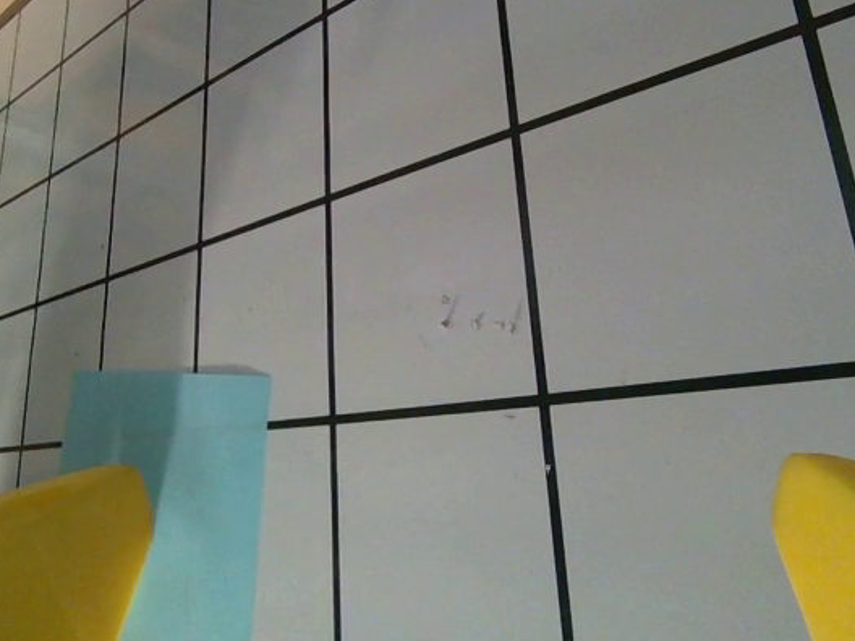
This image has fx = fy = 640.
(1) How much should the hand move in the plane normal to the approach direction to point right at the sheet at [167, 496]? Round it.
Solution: 14 cm to the left; 18 cm down.
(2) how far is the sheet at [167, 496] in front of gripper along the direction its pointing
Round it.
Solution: 17 cm.
